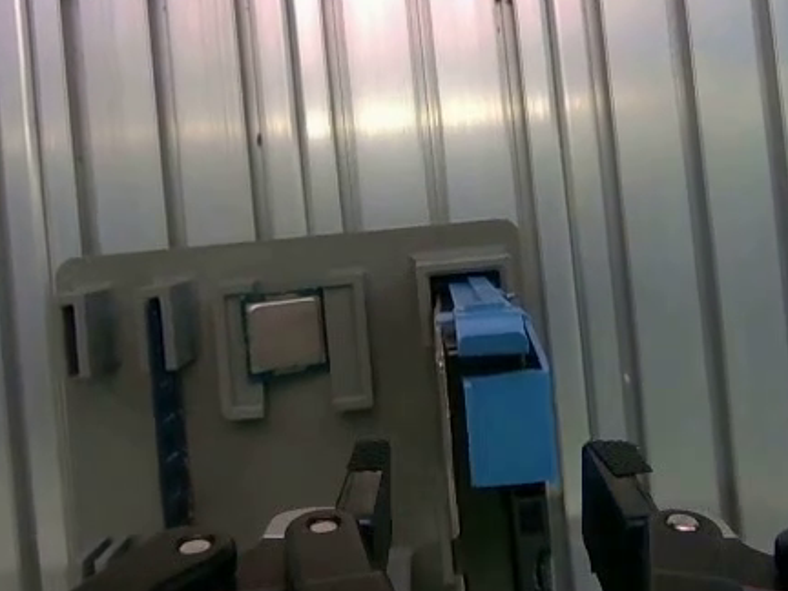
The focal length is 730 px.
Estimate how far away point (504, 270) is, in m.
0.317
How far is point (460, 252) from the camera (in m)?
0.322
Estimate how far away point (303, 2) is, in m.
0.334
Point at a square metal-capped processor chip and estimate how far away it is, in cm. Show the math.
Location: (283, 329)
Endpoints: (247, 339), (323, 330)
Span in pixels = sqrt((323 - 247)^2 + (339 - 330)^2) = 77 px
Real span ≈ 3.2 cm
Distance from the camera = focal length * real span / span in pixels = 730 * 3.2 / 77 = 30.3 cm
